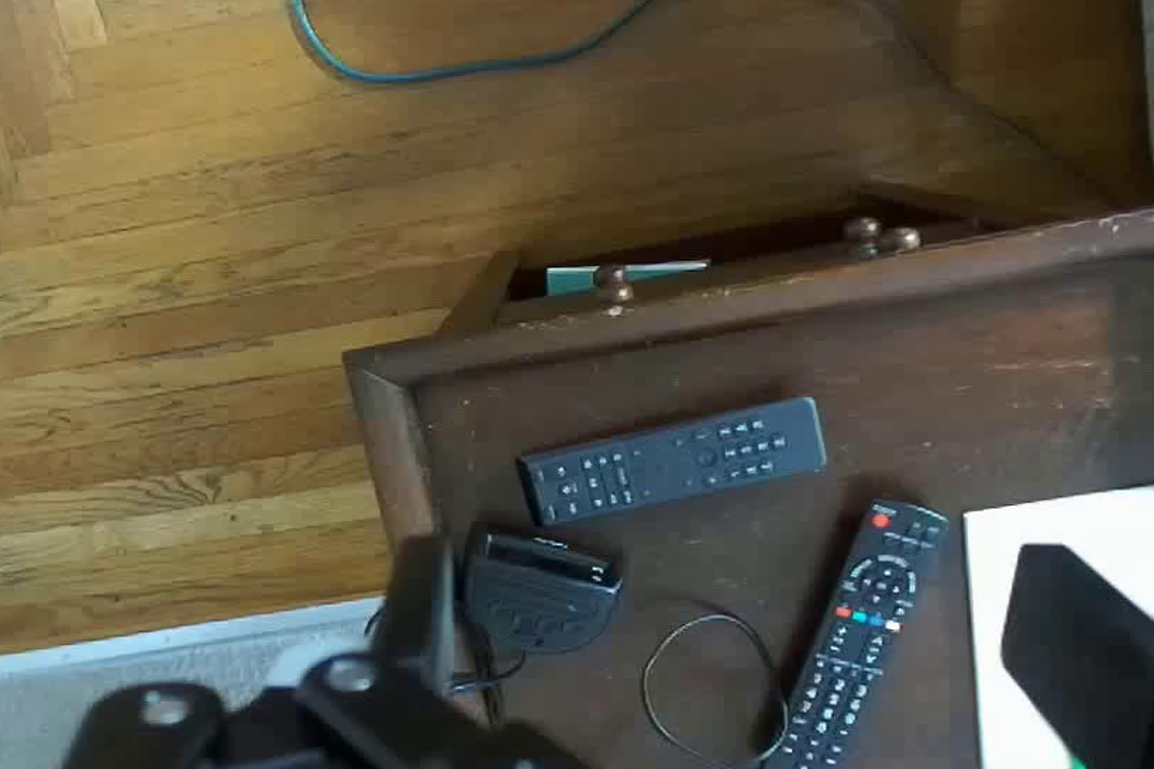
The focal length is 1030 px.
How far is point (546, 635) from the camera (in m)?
0.633
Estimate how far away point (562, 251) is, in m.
1.257
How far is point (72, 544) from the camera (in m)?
1.425
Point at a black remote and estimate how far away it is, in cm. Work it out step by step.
Location: (899, 535)
Endpoints: (816, 639), (888, 668)
Span in pixels = √((888 - 816)² + (668 - 639)²) = 78 px
True span ≈ 4.9 cm
Depth = focal length · true span / span in pixels = 1030 · 4.9 / 78 = 64.7 cm
